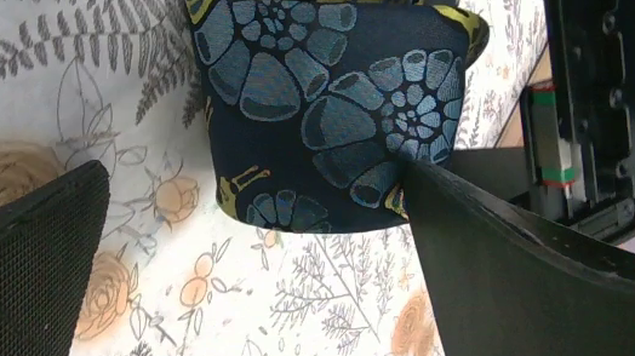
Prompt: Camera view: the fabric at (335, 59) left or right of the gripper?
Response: I'd say right.

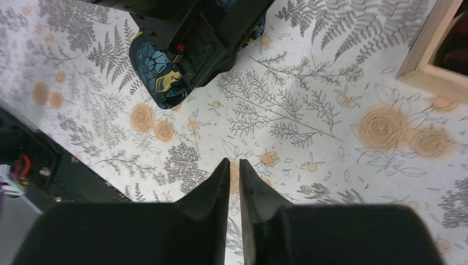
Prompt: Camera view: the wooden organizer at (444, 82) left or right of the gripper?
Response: I'd say right.

